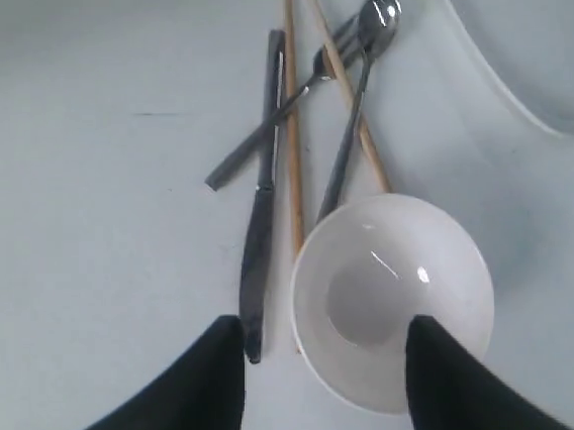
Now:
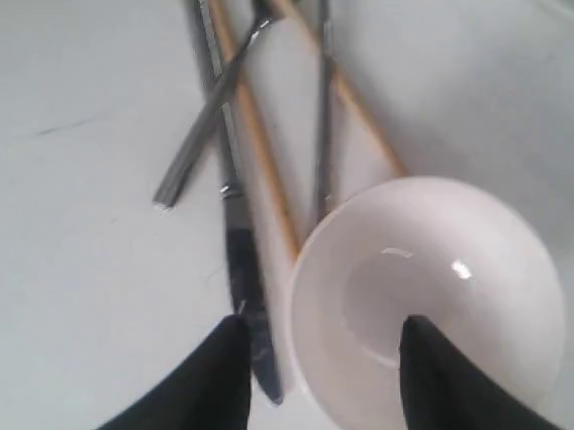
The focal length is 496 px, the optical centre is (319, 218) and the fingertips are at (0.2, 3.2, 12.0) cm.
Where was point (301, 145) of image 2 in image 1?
[323, 166]
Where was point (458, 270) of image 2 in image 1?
[421, 274]
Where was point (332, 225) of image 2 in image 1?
[331, 224]
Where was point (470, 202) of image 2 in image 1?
[438, 218]
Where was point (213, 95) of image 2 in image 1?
[270, 118]
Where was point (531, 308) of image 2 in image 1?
[470, 311]
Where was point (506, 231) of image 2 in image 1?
[461, 244]
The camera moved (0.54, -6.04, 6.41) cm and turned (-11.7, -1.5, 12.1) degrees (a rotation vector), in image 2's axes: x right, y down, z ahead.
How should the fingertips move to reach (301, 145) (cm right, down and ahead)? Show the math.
Same point in image 1: (323, 166)
Lens distortion: small
Corrected for the turn = (323, 166) rotated by (11.7, 1.5, -12.1) degrees = (314, 60)
Disparity in y = 60 − 145 = -85 px
Pixels from centre = 60 − 218 = -158 px
Depth = (focal length × move down − pixels from centre × move ahead) / disparity = (496 × (-6.04) − (-158) × 6.41) / (-85) = (-2995.84 − (-1012.78)) / (-85) = -1983.06 / (-85) = 23.3 cm
Right of the camera = (x − centre x) × depth / focal length = (301 − 319) × 23.3 / 496 = -0.8 cm
Down from the camera = (y − centre y) × depth / focal length = (145 − 218) × 23.3 / 496 = -3.4 cm
Offset = (right, down, depth) − fingertips = (-0.8, -3.4, 23.3) − (0.2, 3.2, 12.0) = (-1.0, -6.6, 11.3) cm
Would closing now pinch that exact spot? no
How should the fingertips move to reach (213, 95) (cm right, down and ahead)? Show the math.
Same point in image 1: (270, 118)
Lens distortion: small
Corrected for the turn = (270, 118) rotated by (11.7, 1.5, -12.1) degrees = (248, 20)
Disparity in y = 20 − 95 = -75 px
Pixels from centre = 20 − 218 = -198 px
Depth = (focal length × move down − pixels from centre × move ahead) / disparity = (496 × (-6.04) − (-198) × 6.41) / (-75) = (-2995.84 − (-1269.18)) / (-75) = -1726.66 / (-75) = 23.0 cm
Right of the camera = (x − centre x) × depth / focal length = (213 − 319) × 23.0 / 496 = -4.9 cm
Down from the camera = (y − centre y) × depth / focal length = (95 − 218) × 23.0 / 496 = -5.7 cm
Offset = (right, down, depth) − fingertips = (-4.9, -5.7, 23.0) − (0.2, 3.2, 12.0) = (-5.1, -8.9, 11.0) cm
Would closing now pinch that exact spot? no
